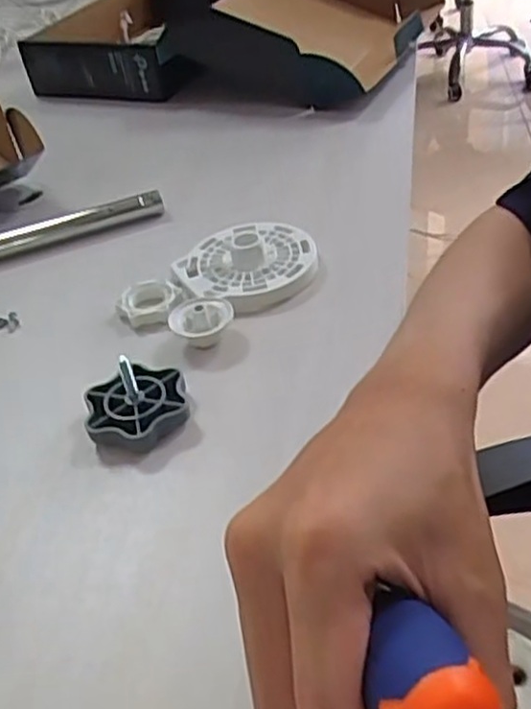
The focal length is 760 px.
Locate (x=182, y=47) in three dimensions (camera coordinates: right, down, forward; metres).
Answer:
(-0.101, -0.371, 0.926)

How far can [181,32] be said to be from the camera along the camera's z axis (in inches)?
36.26

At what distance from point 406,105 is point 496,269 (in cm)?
58.6

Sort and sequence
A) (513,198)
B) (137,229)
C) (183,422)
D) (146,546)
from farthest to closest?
(137,229), (183,422), (146,546), (513,198)

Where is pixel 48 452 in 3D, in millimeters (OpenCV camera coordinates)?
(-155, 70, 542)

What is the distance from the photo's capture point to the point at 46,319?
2.179 feet

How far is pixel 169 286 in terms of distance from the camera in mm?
651

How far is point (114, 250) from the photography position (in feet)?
2.481

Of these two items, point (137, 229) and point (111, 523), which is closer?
point (111, 523)

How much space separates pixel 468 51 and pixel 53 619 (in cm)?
235.4

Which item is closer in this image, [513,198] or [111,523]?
[513,198]

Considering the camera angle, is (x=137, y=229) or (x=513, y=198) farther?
(x=137, y=229)

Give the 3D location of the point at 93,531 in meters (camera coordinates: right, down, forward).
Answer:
(-0.110, 0.113, 0.487)

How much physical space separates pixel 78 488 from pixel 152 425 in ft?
0.214

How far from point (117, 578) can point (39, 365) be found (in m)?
0.228

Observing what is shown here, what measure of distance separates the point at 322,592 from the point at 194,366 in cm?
39.2

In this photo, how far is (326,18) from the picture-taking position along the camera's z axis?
1033 millimetres

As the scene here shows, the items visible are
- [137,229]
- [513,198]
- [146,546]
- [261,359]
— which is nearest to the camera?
[513,198]

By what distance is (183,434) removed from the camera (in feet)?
1.734

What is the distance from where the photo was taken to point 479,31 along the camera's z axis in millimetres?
2415

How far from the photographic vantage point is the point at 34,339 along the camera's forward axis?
0.647 m

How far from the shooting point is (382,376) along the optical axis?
0.293 m

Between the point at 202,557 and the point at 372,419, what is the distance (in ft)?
0.763
